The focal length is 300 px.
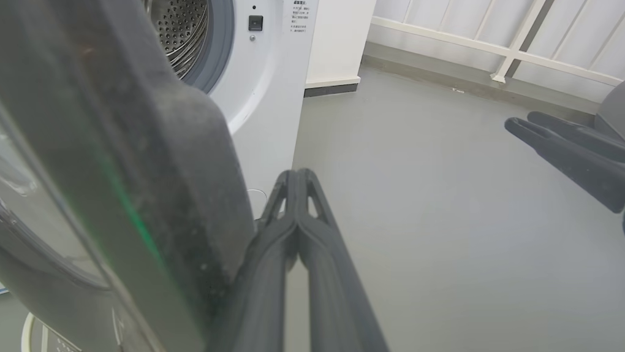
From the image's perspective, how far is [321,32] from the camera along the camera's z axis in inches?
44.54

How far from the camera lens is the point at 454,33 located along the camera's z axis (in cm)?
170.9

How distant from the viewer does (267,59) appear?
1.581ft

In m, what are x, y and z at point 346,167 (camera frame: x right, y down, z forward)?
(0.109, -0.027, 0.986)

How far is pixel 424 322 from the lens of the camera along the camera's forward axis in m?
0.642

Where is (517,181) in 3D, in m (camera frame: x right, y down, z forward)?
(0.741, 0.019, 1.079)

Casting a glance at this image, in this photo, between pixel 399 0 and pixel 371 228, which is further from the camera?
pixel 399 0

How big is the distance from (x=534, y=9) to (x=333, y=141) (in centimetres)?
134.7

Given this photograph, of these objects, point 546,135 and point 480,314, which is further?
point 480,314

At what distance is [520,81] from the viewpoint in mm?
1724

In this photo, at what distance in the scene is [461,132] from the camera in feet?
4.224

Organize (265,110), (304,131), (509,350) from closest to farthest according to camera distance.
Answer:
(265,110)
(509,350)
(304,131)

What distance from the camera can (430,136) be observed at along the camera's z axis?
122.4 centimetres

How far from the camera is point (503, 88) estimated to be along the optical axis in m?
1.652

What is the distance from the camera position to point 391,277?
2.332ft

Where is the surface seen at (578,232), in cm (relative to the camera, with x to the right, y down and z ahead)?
(83.5, 17.7, 92.6)

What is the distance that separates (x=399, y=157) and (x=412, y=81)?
0.771 m

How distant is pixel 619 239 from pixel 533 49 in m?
1.170

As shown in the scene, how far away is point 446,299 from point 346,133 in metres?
0.655

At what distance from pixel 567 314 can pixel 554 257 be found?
17.8 centimetres

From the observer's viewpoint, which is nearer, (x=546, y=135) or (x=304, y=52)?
(x=546, y=135)

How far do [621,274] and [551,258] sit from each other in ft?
0.709

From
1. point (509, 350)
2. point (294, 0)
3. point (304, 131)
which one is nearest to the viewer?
point (294, 0)
